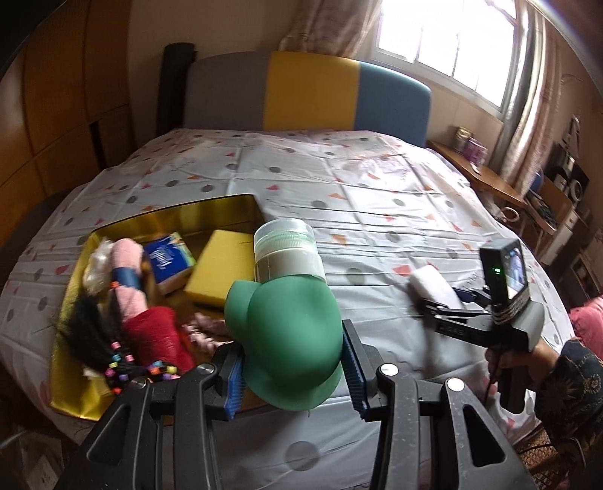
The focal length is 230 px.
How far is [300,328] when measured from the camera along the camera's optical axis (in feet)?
0.304

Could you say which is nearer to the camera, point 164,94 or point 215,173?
point 215,173

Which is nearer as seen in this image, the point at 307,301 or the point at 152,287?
the point at 307,301

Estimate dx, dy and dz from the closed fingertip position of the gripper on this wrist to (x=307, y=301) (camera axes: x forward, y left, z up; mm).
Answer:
(-31, -5, 18)

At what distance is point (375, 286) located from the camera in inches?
11.91

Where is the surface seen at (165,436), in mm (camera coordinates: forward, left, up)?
(144, 122, -162)

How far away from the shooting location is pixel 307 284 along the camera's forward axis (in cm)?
10.4

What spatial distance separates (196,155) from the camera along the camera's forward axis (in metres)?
0.526

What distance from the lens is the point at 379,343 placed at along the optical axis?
24.2cm

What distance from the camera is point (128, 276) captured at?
0.220m

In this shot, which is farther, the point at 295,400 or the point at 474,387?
the point at 474,387

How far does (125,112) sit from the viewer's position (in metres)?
0.854

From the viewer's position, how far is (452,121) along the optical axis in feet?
3.307

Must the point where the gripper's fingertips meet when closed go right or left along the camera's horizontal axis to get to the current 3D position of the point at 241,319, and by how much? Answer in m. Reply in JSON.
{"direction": "left", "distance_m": 0.024}

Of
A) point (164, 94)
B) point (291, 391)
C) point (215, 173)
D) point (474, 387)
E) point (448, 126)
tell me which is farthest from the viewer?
point (448, 126)

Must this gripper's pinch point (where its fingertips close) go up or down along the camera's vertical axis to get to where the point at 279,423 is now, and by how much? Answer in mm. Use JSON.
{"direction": "down", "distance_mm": 110}

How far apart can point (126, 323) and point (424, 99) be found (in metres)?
1.251

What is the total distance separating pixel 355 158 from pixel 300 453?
0.702 meters

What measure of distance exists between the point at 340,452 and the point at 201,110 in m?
1.145

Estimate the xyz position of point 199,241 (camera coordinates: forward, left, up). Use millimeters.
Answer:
(322, 143, 31)

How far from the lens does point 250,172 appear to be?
0.494 meters

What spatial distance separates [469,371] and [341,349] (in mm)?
259

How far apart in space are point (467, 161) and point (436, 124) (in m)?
0.302

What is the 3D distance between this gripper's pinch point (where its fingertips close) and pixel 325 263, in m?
0.195

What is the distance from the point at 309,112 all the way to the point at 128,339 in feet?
3.190

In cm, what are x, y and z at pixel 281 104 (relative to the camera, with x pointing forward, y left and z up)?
(79.4, 6.1, 65.1)

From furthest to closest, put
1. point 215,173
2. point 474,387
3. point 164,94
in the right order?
point 164,94 > point 215,173 > point 474,387
